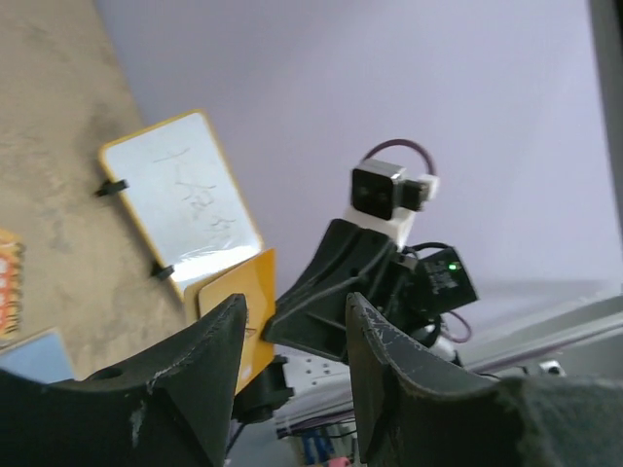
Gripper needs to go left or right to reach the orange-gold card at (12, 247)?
Left.
